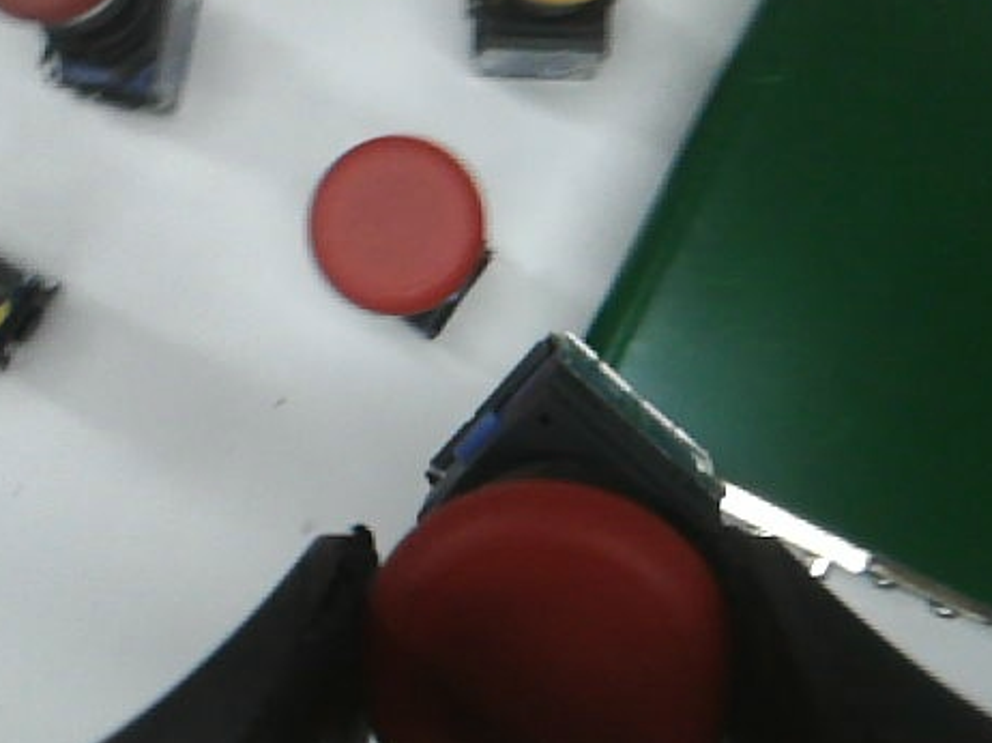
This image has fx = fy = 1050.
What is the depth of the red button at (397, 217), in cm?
22.4
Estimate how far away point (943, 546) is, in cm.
23.9
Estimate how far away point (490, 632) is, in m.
0.102
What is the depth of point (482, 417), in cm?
14.0
